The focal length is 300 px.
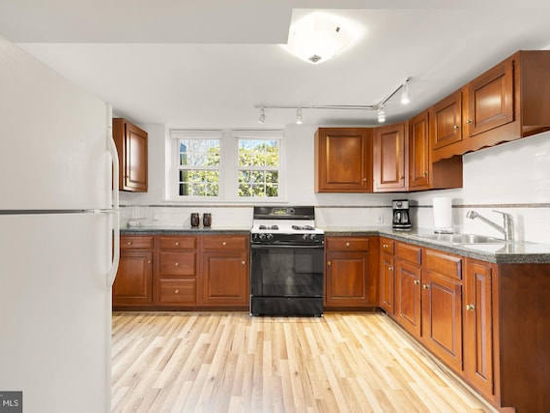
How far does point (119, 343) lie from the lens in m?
2.52

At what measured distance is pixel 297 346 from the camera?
8.29 ft

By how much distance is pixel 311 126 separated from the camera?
391cm

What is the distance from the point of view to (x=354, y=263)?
3.38 metres

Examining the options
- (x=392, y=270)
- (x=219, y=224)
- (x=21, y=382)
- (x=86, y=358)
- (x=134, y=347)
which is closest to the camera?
(x=21, y=382)

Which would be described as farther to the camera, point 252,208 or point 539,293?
point 252,208

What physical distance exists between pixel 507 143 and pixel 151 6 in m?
2.57

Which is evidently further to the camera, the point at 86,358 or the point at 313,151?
the point at 313,151

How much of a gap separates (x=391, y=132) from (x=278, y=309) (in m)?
2.32

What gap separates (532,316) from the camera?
1.68 m

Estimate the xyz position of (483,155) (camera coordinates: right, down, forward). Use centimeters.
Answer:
(176, -43, 263)

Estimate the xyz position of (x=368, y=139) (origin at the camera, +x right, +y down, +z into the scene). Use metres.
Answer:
(1.11, -0.79, 3.65)

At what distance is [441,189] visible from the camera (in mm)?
3116

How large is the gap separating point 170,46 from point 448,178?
2635 mm

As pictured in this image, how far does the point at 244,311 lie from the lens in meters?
3.36

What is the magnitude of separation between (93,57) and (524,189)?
126 inches

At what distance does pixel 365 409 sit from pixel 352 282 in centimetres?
168

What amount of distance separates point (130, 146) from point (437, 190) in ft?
11.2

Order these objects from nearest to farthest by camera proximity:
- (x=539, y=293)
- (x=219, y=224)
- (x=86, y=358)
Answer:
(x=86, y=358) → (x=539, y=293) → (x=219, y=224)

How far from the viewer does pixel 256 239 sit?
326 cm

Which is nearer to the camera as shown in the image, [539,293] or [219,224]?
[539,293]

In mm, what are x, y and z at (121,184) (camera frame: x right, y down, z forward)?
(-1657, -239, 3214)

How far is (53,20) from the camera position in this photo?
4.57 ft
